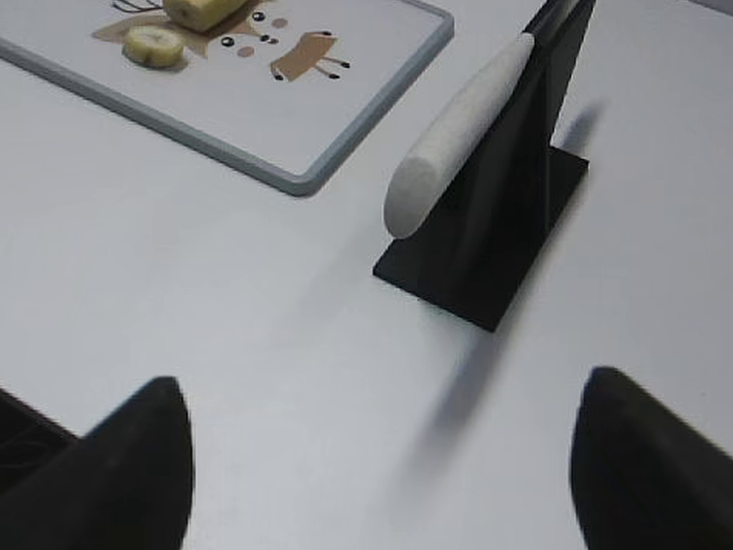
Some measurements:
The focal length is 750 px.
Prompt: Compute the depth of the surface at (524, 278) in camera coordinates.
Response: It's about 17.4 inches away.

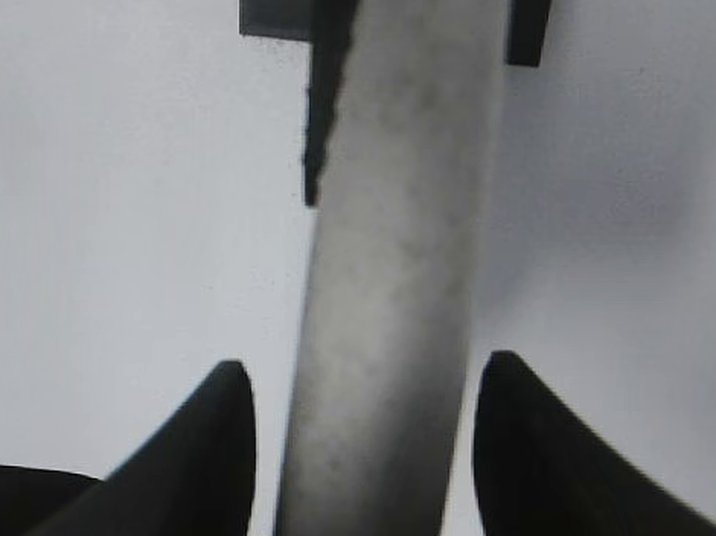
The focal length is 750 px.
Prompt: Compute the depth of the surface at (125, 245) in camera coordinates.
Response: It's about 9.0 inches away.

